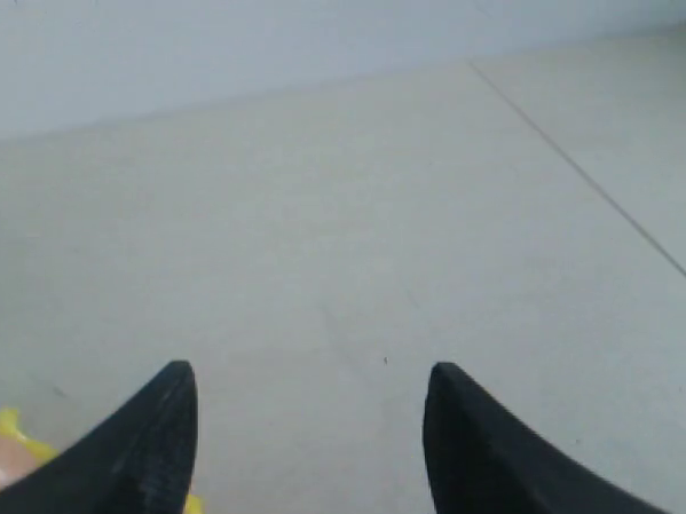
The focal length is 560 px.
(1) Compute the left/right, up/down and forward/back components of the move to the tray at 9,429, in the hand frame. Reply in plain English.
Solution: Using the gripper's own axes, the move from the fingertips to the tray at 9,429 is 13.5 centimetres to the left, 9.0 centimetres down and 10.9 centimetres forward.
